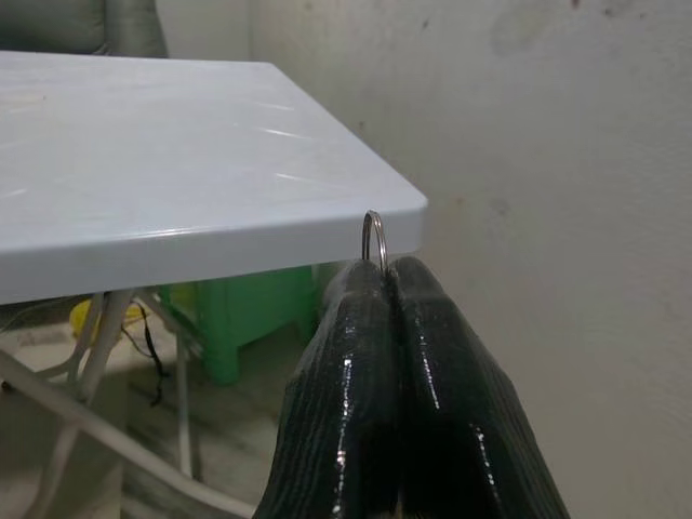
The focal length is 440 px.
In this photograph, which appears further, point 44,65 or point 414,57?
point 44,65

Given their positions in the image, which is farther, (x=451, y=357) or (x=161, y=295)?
(x=161, y=295)

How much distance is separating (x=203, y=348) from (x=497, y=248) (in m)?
0.68

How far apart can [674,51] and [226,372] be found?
3.100 feet

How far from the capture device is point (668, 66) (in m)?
0.29

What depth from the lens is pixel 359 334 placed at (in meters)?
0.07

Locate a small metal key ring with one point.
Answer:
(373, 231)

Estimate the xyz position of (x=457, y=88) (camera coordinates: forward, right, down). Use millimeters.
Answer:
(509, 127, -197)

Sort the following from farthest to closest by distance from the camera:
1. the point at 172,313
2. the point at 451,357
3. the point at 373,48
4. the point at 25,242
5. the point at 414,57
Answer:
1. the point at 172,313
2. the point at 373,48
3. the point at 414,57
4. the point at 25,242
5. the point at 451,357

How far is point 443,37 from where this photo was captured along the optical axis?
1.721 ft

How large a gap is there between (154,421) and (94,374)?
16.84 inches

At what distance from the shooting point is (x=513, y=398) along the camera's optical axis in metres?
0.06

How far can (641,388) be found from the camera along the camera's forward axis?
0.33 metres

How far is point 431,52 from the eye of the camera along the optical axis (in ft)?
1.81

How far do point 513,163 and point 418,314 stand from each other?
411mm

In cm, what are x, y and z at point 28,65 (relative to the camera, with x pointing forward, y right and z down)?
(79.5, -59.3, -35.2)

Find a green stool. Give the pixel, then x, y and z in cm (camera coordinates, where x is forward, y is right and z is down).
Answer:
(250, 314), at (93.9, -21.4, 12.6)

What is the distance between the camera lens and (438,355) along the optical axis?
2.48 inches

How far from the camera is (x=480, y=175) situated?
48.8cm
